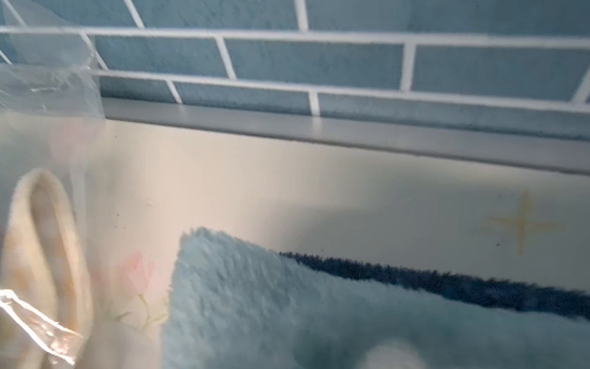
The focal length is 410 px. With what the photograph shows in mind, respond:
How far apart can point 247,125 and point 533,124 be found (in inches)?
7.19

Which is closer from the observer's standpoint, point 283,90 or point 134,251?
point 134,251

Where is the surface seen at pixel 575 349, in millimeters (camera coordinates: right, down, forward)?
(83, 48, 134)

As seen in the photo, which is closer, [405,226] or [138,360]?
[138,360]

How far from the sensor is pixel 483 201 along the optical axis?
0.272 m

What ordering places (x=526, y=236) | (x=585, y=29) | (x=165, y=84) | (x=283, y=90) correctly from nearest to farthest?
(x=585, y=29)
(x=526, y=236)
(x=283, y=90)
(x=165, y=84)

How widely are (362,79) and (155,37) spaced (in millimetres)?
155

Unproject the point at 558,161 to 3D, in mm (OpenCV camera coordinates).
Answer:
(150, -9, 279)

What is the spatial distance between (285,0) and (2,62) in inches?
12.45

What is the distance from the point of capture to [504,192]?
0.274m

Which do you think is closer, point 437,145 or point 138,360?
point 138,360

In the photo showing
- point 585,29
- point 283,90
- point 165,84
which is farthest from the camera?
point 165,84

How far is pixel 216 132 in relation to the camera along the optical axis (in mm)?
333

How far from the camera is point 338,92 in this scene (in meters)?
0.305

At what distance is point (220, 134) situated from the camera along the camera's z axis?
33.0 cm

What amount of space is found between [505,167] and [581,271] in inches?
2.81

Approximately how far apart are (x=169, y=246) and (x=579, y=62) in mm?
241

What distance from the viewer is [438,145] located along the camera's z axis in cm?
30.1

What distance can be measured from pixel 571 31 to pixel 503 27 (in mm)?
27

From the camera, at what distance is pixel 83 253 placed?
0.866 ft

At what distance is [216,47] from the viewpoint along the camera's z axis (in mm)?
311

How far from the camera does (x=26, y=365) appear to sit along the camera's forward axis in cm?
19.8

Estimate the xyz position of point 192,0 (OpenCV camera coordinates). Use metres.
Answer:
(-0.069, -0.109, 0.286)
